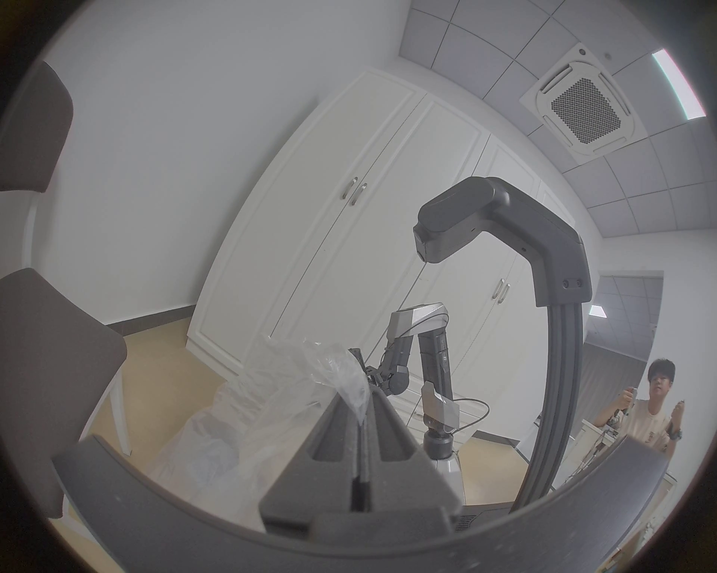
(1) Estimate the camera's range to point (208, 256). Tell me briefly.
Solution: From where the picture was taken, point (208, 256) is about 0.923 m away.
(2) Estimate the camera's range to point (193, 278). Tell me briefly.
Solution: From where the picture was taken, point (193, 278) is about 0.879 m away.
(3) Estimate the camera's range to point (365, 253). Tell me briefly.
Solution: From where the picture was taken, point (365, 253) is about 0.750 m away.
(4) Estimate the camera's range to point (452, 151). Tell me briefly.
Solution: From where the picture was taken, point (452, 151) is about 0.715 m away.
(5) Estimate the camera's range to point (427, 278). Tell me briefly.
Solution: From where the picture was taken, point (427, 278) is about 0.757 m away.
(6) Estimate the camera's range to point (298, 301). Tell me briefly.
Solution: From where the picture was taken, point (298, 301) is about 0.758 m away.
